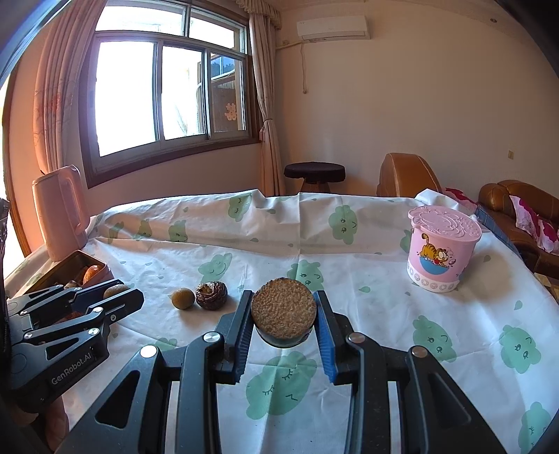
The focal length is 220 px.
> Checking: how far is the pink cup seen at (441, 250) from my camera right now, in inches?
~7 inches
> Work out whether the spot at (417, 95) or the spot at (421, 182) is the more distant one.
the spot at (417, 95)
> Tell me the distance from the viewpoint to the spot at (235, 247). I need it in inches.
~13 inches
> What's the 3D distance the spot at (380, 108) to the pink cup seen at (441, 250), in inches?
~89 inches
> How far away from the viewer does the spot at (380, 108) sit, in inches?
~69 inches
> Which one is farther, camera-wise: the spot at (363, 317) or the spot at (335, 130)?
the spot at (335, 130)
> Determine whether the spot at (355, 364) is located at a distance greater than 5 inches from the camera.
no
